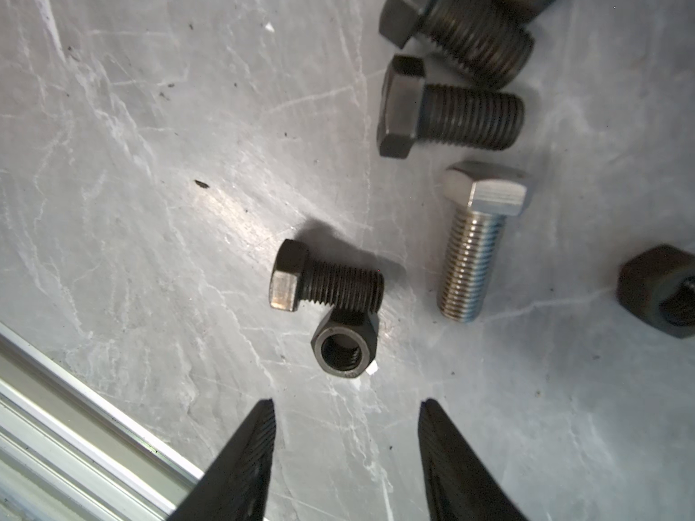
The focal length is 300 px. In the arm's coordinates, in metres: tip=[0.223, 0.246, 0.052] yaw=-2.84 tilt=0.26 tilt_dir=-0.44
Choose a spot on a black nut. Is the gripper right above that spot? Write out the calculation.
Black nut: pixel (676, 290)
Spot straight below the gripper: (356, 360)
Error right in the image: about 0.101 m
Error up in the image: about 0.034 m
Image right, in the arm's axes = (cos(yaw), sin(yaw)) = (cos(-2.84), sin(-2.84)) = (-0.955, -0.297)
Image up, in the arm's axes = (-sin(yaw), cos(yaw)) = (0.297, -0.955)
Move = error right * image right + error up * image up = 0.101 * (-0.955, -0.297) + 0.034 * (0.297, -0.955) = (-0.086, -0.062) m
New position = tip + move = (0.223, 0.246) + (-0.086, -0.062) = (0.137, 0.184) m
Length of the move = sqrt((-0.086)^2 + (-0.062)^2) = 0.106 m
Lined up (within 0.02 m)? 0.106 >= 0.02, so no
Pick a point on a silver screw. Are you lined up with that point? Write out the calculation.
Silver screw: pixel (487, 189)
Spot straight below the gripper: (356, 360)
Error right in the image: about 0.038 m
Error up in the image: about 0.064 m
Image right, in the arm's axes = (cos(yaw), sin(yaw)) = (cos(-2.84), sin(-2.84)) = (-0.955, -0.297)
Image up, in the arm's axes = (-sin(yaw), cos(yaw)) = (0.297, -0.955)
Move = error right * image right + error up * image up = 0.038 * (-0.955, -0.297) + 0.064 * (0.297, -0.955) = (-0.017, -0.072) m
New position = tip + move = (0.223, 0.246) + (-0.017, -0.072) = (0.206, 0.174) m
Length of the move = sqrt((-0.017)^2 + (-0.072)^2) = 0.074 m
Lined up (within 0.02 m)? 0.074 >= 0.02, so no
